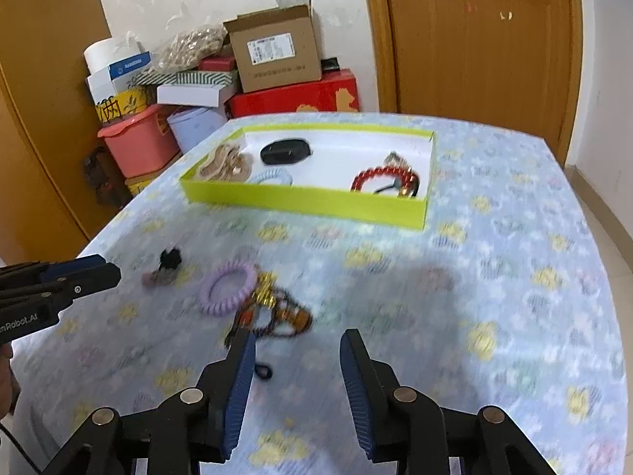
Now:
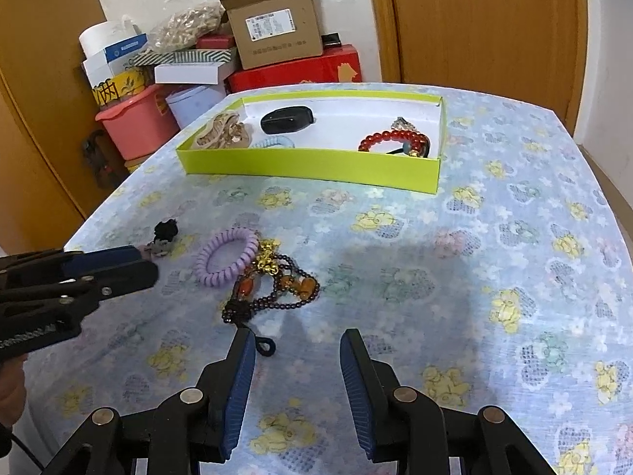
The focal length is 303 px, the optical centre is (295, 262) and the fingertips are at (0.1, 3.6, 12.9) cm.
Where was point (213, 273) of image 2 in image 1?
[216, 302]
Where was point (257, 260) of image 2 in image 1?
[256, 293]
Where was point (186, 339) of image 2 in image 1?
[191, 362]
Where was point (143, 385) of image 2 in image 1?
[150, 402]
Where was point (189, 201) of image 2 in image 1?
[192, 231]
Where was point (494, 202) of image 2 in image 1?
[477, 238]
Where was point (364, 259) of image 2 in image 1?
[353, 293]
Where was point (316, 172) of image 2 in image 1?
[312, 207]
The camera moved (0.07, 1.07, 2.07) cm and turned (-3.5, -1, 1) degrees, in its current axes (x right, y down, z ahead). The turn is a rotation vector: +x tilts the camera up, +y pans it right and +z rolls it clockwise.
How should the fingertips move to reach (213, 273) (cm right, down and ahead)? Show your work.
Same point in image 1: (216, 302)
Lens distortion: too large to triangulate
Depth: about 20.7 cm
Right of the camera = (x - centre x) * depth / focal length = (213 - 295) * 20.7 / 303 = -5.6 cm
Down from the camera = (y - centre y) * depth / focal length = (273 - 262) * 20.7 / 303 = 0.8 cm
From the fingertips = (right, down, depth) - fingertips = (-5.6, 0.8, 20.7) - (0.1, 3.6, 12.9) = (-5.7, -2.8, 7.8) cm
Between the fingers? no
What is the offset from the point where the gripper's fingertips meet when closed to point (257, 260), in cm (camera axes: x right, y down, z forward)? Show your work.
Same point in image 1: (256, 293)
Lens distortion: small
Corrected for the turn = (256, 293) rotated by (3.5, 1, -1) degrees = (262, 275)
Parallax in y = 275 - 260 = 15 px
Pixels from centre = 275 - 262 = 13 px
Depth = (focal length * move down - pixels from centre * move ahead) / parallax = (303 * 1.07 - 13 * 2.07) / 15 = (324.21 - 26.91) / 15 = 297.3 / 15 = 19.8 cm
Right of the camera = (x - centre x) * depth / focal length = (257 - 295) * 19.8 / 303 = -2.5 cm
Down from the camera = (y - centre y) * depth / focal length = (260 - 262) * 19.8 / 303 = -0.1 cm
From the fingertips = (right, down, depth) - fingertips = (-2.5, -0.1, 19.8) - (0.1, 3.6, 12.9) = (-2.6, -3.7, 6.9) cm
Between the fingers? no
